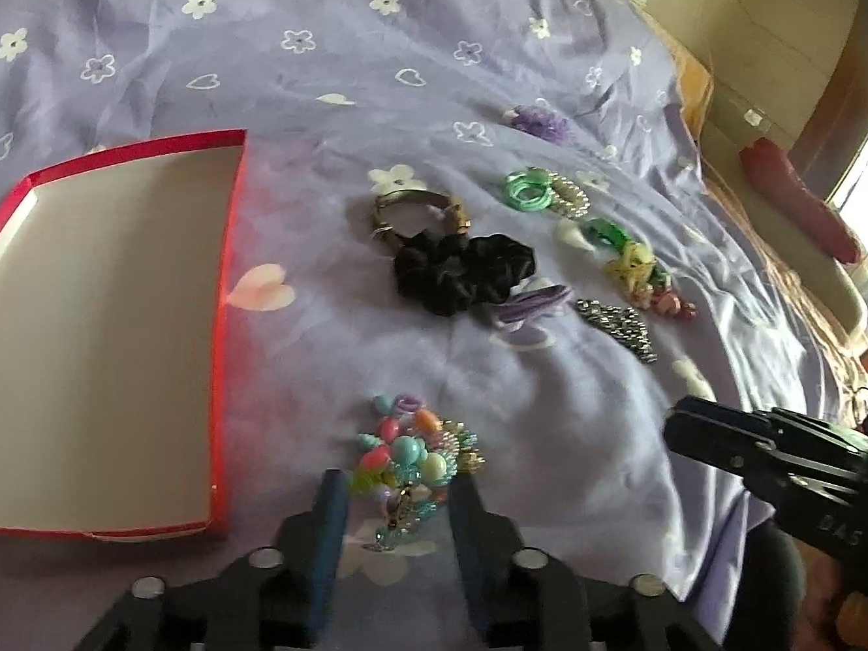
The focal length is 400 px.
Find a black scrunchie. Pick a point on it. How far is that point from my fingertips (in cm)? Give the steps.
Where the fingertips would meet: at (396, 486), depth ≈ 13.1 cm
Black scrunchie: at (453, 274), depth ≈ 20.5 cm
Forward = object depth - fingertip depth = 20.5 - 13.1 = 7.4 cm
Right of the fingertips ≈ 3.0 cm
Down from the fingertips ≈ -9.1 cm
Total distance = sqrt(forward^2 + right^2 + down^2) = sqrt(7.4^2 + 3.0^2 + (-9.1)^2) = 12.1 cm
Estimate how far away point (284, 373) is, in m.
0.17
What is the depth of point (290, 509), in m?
0.14
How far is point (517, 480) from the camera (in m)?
0.16
